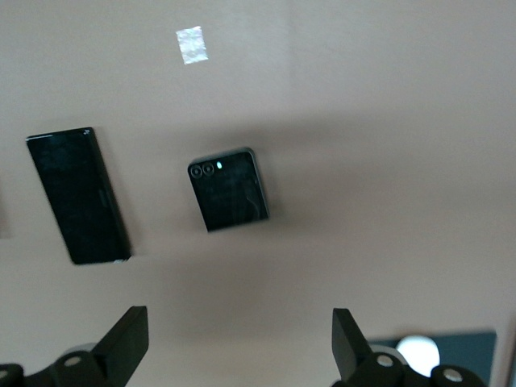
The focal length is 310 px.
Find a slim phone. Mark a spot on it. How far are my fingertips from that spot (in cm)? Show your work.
Where the fingertips would meet: pixel (240, 315), depth ≈ 16.4 cm
Slim phone: pixel (67, 157), depth ≈ 33.0 cm
Ahead = object depth - fingertip depth = 33.0 - 16.4 = 16.6 cm
Right of the fingertips ≈ -19.5 cm
Down from the fingertips ≈ -10.4 cm
Straight-line distance = √(ahead² + right² + down²) = √(16.6² + (-19.5)² + (-10.4)²) = 27.6 cm
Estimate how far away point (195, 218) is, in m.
0.360
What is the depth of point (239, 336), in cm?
41.6
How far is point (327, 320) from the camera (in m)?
0.404
